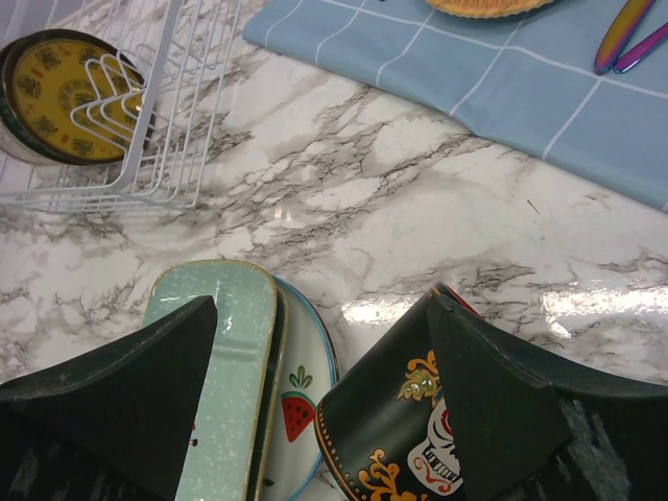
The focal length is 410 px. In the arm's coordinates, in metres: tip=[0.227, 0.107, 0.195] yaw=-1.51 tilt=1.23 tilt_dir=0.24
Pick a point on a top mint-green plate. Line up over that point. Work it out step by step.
Top mint-green plate: pixel (242, 289)
Going straight down, the gripper lands at: (399, 333)
Error right in the image ≈ -0.145 m
Error up in the image ≈ 0.049 m
Image right, in the arm's axes = (cos(yaw), sin(yaw)) = (cos(-1.51), sin(-1.51)) = (0.061, -0.998)
Image up, in the arm's axes = (-sin(yaw), cos(yaw)) = (0.998, 0.061)
Move = error right * image right + error up * image up = -0.145 * (0.061, -0.998) + 0.049 * (0.998, 0.061) = (0.040, 0.148) m
New position = tip + move = (0.227, 0.107) + (0.040, 0.148) = (0.267, 0.255) m
Distance to move = sqrt(0.040^2 + 0.148^2) = 0.153 m
Already lined up (within 0.02 m)? 0.153 >= 0.02, so no
